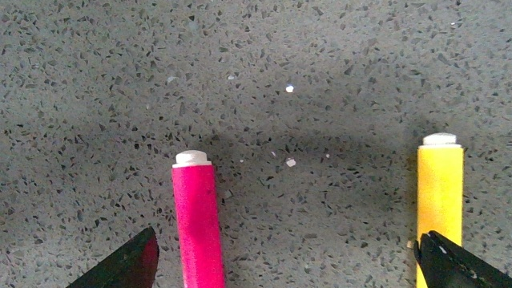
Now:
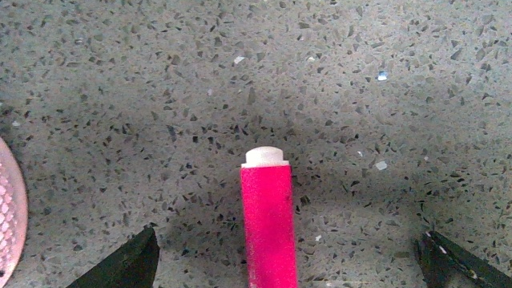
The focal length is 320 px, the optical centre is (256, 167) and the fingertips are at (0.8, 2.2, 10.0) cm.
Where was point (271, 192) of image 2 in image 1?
[196, 187]
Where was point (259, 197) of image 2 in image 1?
[187, 192]
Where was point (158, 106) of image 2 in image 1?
[104, 119]
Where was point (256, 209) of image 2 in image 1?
[185, 202]
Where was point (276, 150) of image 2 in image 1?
[200, 153]
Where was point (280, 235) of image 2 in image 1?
[205, 223]
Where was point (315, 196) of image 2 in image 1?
[237, 190]
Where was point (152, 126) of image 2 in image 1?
[100, 136]
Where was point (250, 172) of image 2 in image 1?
[179, 171]
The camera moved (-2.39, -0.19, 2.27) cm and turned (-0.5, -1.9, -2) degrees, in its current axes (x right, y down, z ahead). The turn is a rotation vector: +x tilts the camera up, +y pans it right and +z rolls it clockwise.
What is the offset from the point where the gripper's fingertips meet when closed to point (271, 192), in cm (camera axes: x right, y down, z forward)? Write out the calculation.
Match in image 1: (196, 187)
Lens distortion: small
With the camera's turn undone = (196, 187) rotated by (0.5, 1.9, 2) degrees = (206, 182)
Disparity in x = 206 − 271 = -65 px
Pixels from centre = 206 − 256 = -50 px
Depth = (focal length × move right − pixels from centre × move ahead) / disparity = (320 × (-2.39) − (-50) × 2.27) / (-65) = (-764.8 − (-113.5)) / (-65) = -651.3 / (-65) = 10.0 cm
Right of the camera = (x − centre x) × depth / focal length = (271 − 256) × 10.0 / 320 = 0.5 cm
Down from the camera = (y − centre y) × depth / focal length = (192 − 167) × 10.0 / 320 = 0.8 cm
From the fingertips = (right, down, depth) − fingertips = (0.5, 0.8, 10.0) − (0.8, 2.2, 10.0) = (-0.3, -1.4, 0.0) cm
If I closed now, would that point be between the fingertips? maybe
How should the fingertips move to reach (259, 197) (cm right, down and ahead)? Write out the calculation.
Match in image 1: (187, 192)
Lens distortion: small
With the camera's turn undone = (187, 192) rotated by (0.5, 1.9, 2) degrees = (197, 187)
Disparity in x = 197 − 259 = -62 px
Pixels from centre = 197 − 256 = -59 px
Depth = (focal length × move right − pixels from centre × move ahead) / disparity = (320 × (-2.39) − (-59) × 2.27) / (-62) = (-764.8 − (-133.93)) / (-62) = -630.87 / (-62) = 10.2 cm
Right of the camera = (x − centre x) × depth / focal length = (259 − 256) × 10.2 / 320 = 0.1 cm
Down from the camera = (y − centre y) × depth / focal length = (197 − 167) × 10.2 / 320 = 1.0 cm
From the fingertips = (right, down, depth) − fingertips = (0.1, 1.0, 10.2) − (0.8, 2.2, 10.0) = (-0.7, -1.2, 0.2) cm
If I closed now, would that point be between the fingertips? maybe
